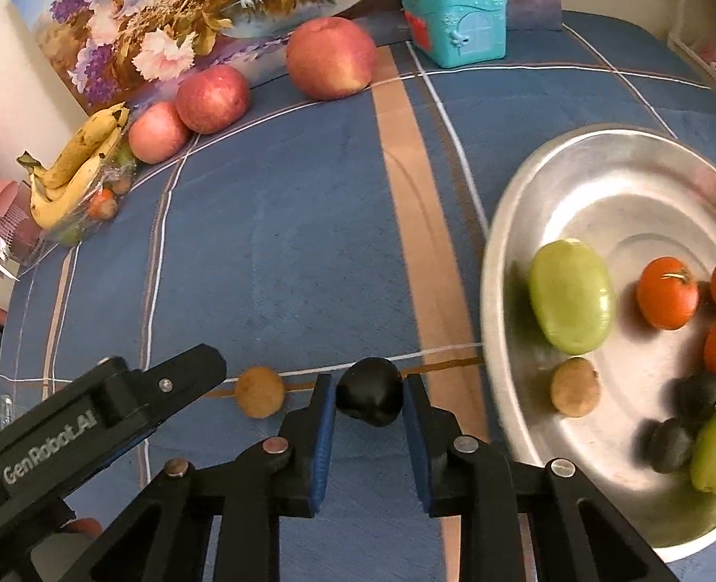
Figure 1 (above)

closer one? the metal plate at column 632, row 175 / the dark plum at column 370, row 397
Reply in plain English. It looks like the dark plum is nearer.
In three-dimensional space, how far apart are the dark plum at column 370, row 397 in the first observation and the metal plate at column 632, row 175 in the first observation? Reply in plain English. Around 20.0 centimeters, point to point.
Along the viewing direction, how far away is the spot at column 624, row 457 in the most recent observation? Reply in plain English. 9.9 centimeters.
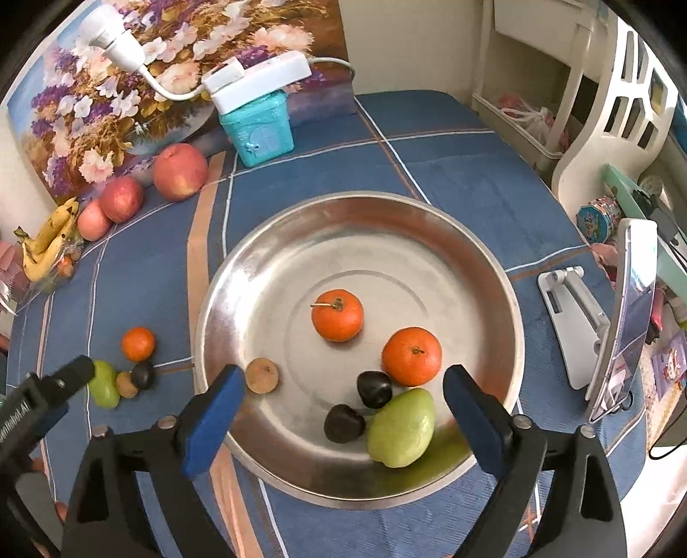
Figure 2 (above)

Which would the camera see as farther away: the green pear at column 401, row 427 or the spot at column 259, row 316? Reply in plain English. The spot at column 259, row 316 lies farther out.
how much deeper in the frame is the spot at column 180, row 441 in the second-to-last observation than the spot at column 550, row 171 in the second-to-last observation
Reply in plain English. That's about 3.2 centimeters.
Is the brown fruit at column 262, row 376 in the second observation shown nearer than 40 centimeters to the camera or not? yes
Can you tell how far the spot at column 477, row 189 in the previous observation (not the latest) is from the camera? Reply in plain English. Maybe 16.7 centimeters.
